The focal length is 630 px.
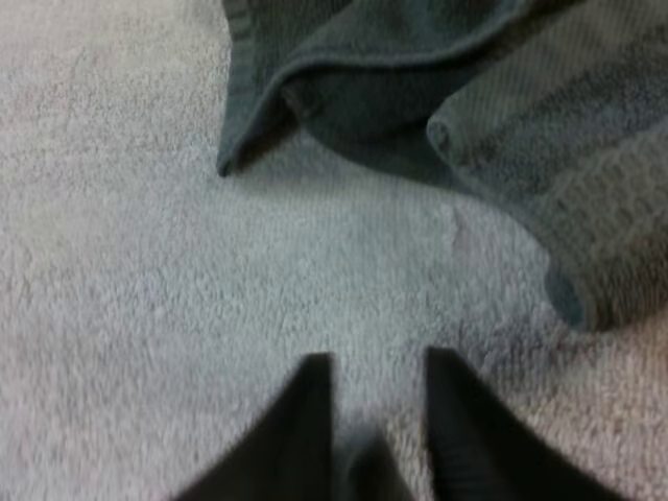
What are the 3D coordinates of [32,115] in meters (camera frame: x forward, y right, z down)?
(0.275, -0.132, -0.062)

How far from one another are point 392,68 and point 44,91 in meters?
0.167

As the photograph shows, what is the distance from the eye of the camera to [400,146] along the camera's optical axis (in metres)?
0.213

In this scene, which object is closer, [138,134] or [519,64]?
[519,64]

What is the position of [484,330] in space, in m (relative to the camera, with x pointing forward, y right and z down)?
(0.190, 0.043, 0.021)

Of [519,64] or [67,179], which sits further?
[67,179]

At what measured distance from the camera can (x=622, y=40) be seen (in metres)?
0.183

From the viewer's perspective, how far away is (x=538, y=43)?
7.34 inches

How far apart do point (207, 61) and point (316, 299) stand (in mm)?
117

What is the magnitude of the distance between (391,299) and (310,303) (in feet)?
0.089

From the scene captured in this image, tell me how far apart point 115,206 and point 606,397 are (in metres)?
0.183

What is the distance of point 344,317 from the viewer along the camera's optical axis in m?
0.203

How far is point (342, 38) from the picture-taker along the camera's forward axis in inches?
7.81

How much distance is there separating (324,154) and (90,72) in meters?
0.120

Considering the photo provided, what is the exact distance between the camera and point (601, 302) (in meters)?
0.162

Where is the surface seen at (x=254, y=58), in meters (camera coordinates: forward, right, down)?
(0.231, -0.032, -0.073)

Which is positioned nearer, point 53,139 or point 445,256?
point 445,256

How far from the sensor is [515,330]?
18.8 cm

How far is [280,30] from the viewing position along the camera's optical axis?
0.759ft

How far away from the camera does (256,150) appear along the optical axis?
0.776ft

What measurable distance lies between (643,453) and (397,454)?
6.5cm
